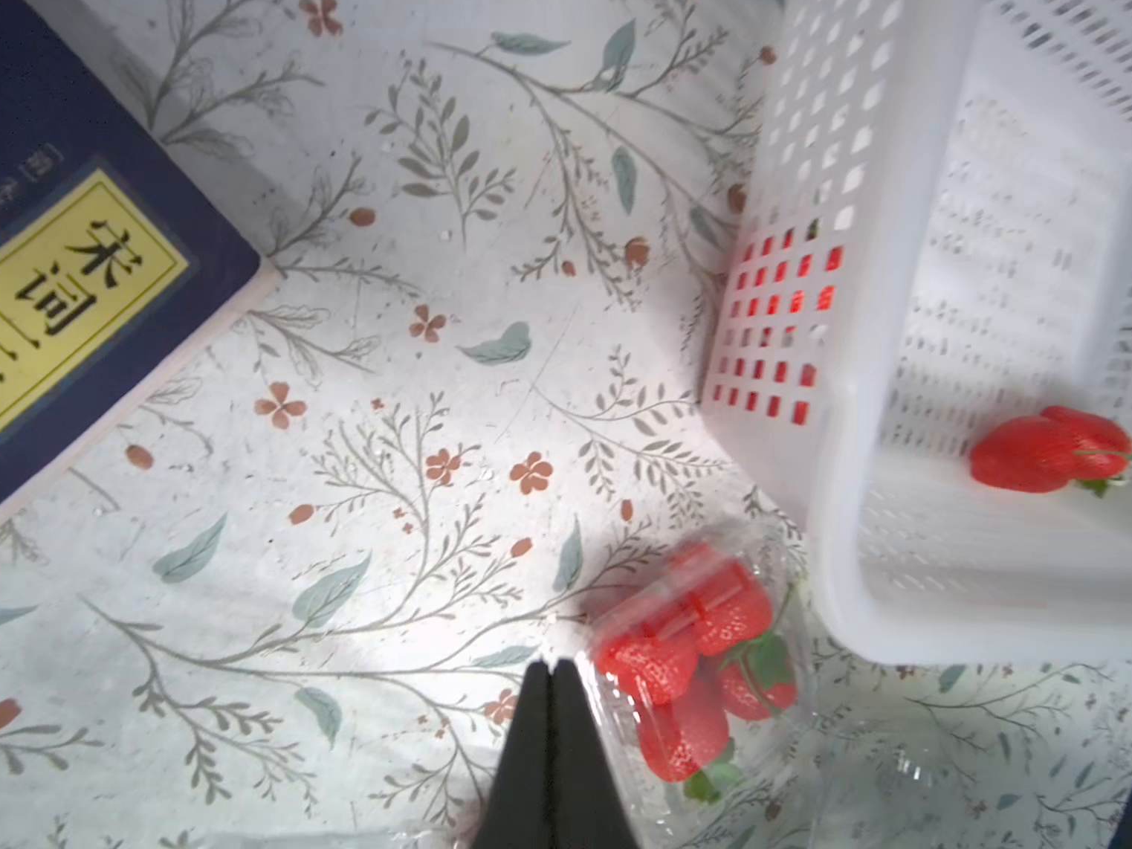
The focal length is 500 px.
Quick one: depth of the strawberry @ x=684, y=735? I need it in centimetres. From the viewpoint of this photo, the strawberry @ x=684, y=735 is 20.0 cm away.
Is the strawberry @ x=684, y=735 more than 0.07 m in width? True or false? false
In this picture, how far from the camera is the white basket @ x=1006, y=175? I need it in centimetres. The white basket @ x=1006, y=175 has a depth from the camera of 26.6 cm.
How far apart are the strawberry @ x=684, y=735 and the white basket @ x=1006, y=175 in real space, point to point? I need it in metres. The strawberry @ x=684, y=735 and the white basket @ x=1006, y=175 sit about 0.312 m from each other.
